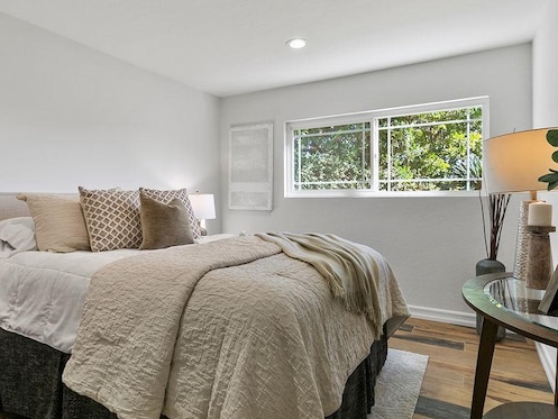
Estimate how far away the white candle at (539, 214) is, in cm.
140.5
